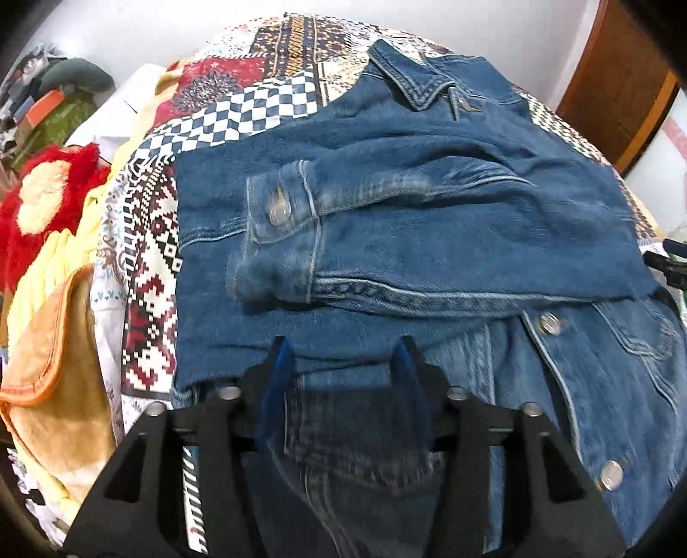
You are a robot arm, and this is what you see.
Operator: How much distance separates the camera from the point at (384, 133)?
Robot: The camera is 177 millimetres from the point at (384, 133).
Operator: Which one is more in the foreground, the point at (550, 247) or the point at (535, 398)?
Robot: The point at (535, 398) is closer to the camera.
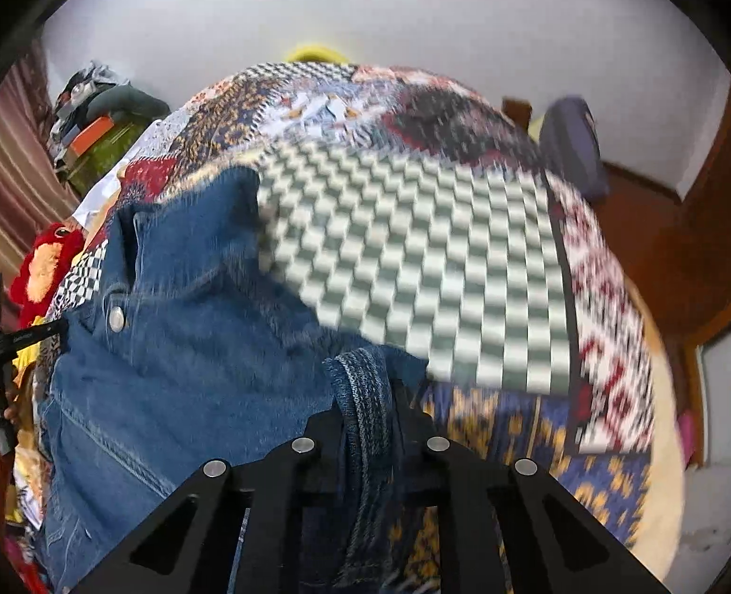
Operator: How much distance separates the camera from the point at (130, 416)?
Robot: The camera is 131 millimetres from the point at (130, 416).
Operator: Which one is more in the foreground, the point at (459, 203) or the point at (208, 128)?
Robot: The point at (459, 203) is closer to the camera.
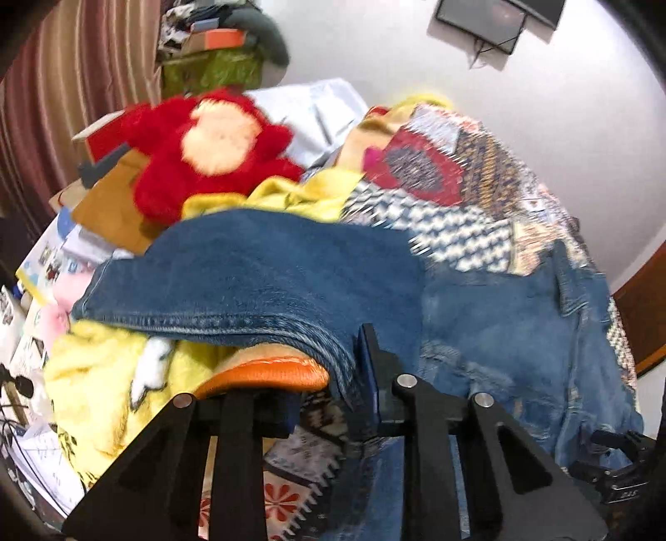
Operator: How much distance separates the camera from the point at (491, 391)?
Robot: The camera is 183 millimetres from the point at (491, 391).
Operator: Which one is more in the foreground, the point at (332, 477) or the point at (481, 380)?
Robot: The point at (332, 477) is closer to the camera.
